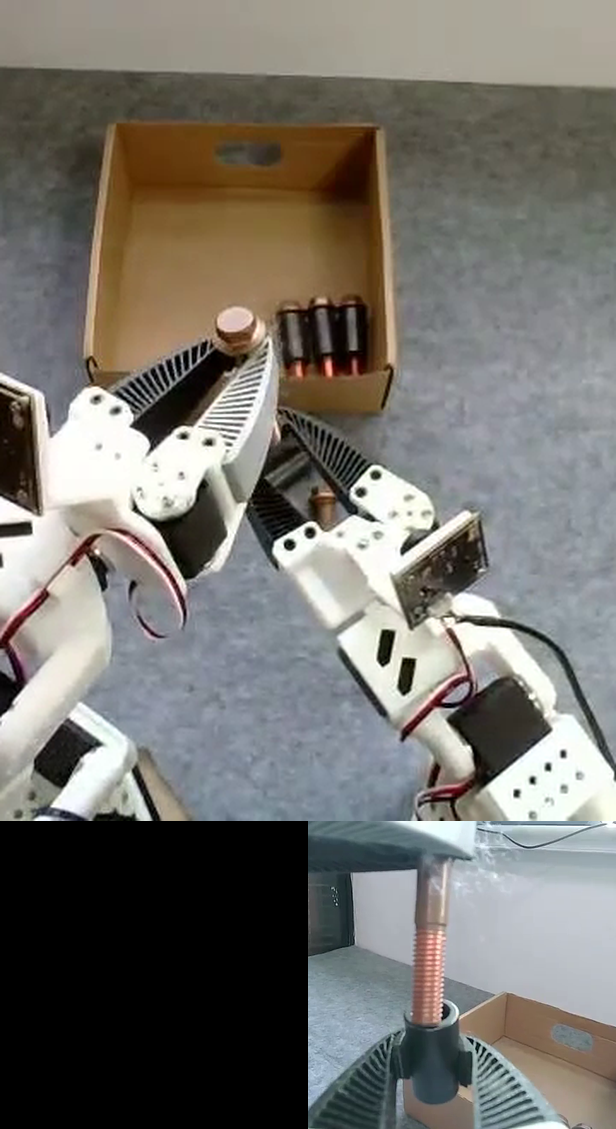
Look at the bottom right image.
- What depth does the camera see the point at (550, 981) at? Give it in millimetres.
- About 490 mm from the camera.
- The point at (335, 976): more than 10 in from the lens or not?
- yep
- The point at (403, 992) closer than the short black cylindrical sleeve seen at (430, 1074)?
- nope
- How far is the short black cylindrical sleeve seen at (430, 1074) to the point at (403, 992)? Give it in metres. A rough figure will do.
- Around 0.45 m.
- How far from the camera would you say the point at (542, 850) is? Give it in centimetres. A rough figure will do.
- The camera is 45 cm from the point at (542, 850).
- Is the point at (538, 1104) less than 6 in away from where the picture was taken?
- yep
